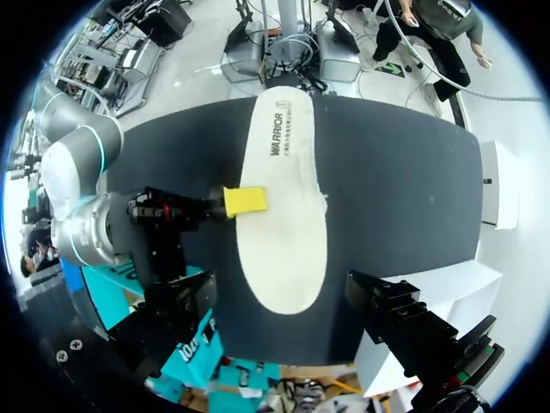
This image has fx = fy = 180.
### For this image, determine the depth of the insole @ (284, 206). Tell me briefly.
The depth of the insole @ (284, 206) is 16.7cm.

### Need the farther of pixel (330, 363) and pixel (269, 90) from the camera. Tell me briefly.
Out of pixel (330, 363) and pixel (269, 90), the one further from the camera is pixel (330, 363).

### What's nearer the camera in this picture, pixel (241, 198) or pixel (369, 105)? Tell me briefly.
For pixel (241, 198) versus pixel (369, 105), closer to the camera is pixel (241, 198).

